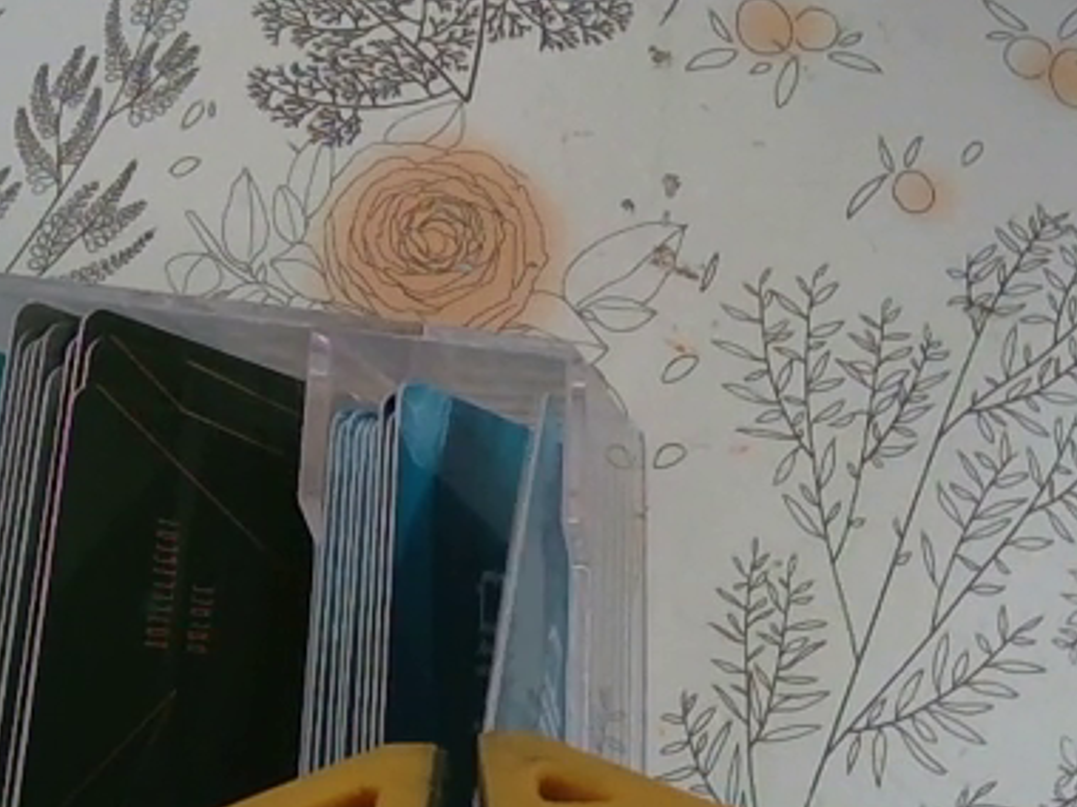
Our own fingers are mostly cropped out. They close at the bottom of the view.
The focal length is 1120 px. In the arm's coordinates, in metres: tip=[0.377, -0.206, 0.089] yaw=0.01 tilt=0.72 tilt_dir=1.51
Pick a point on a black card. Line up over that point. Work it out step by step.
Black card: pixel (169, 691)
Spot straight below the gripper: (431, 747)
Offset right in the image ≈ -0.031 m
Offset up in the image ≈ 0.008 m
Image right, in the arm's axes = (cos(yaw), sin(yaw)) = (cos(0.01), sin(0.01)) = (1.000, 0.010)
Image up, in the arm's axes = (-sin(yaw), cos(yaw)) = (-0.010, 1.000)
Move = offset right × image right + offset up × image up = -0.031 × (1.000, 0.010) + 0.008 × (-0.010, 1.000) = (-0.031, 0.008) m
New position = tip + move = (0.377, -0.206) + (-0.031, 0.008) = (0.346, -0.198) m
Distance to move = √((-0.031)² + 0.008²) = 0.032 m
Lined up already (within 0.02 m)? 0.032 ≥ 0.02, so no
